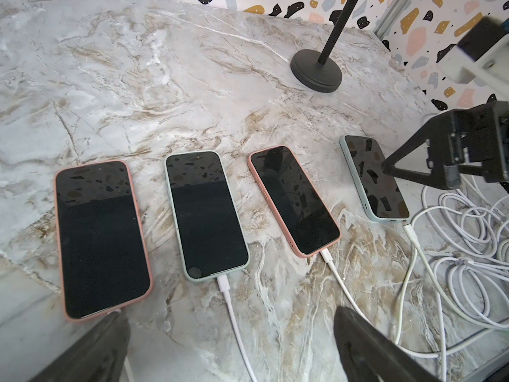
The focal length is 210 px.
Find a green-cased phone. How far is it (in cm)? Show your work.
Position in the image: (206, 214)
Edges: (193, 151), (219, 275)
Size in pixels = sqrt((219 - 193)^2 + (275 - 151)^2) = 127 px
True size ≈ 14.5 cm
Distance = focal length * true size / size in pixels = 210 * 14.5 / 127 = 24.0 cm
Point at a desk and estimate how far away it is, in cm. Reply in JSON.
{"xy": [160, 83], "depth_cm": 33.5}
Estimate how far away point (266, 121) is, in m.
0.354
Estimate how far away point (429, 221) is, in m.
0.341
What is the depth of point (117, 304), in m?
0.189
